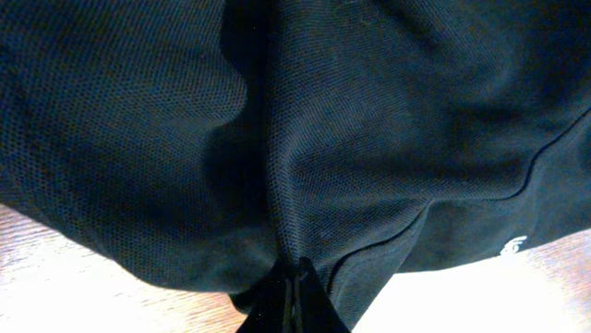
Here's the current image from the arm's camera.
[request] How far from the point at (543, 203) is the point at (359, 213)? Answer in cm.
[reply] 10.6 centimetres.
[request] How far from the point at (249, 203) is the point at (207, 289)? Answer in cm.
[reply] 3.8 centimetres.
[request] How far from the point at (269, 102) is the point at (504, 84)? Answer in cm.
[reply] 10.1 centimetres.
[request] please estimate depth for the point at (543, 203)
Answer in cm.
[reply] 14.3 centimetres.
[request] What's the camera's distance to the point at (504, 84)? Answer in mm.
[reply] 121 millimetres.
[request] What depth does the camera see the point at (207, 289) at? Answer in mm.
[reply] 109 millimetres.
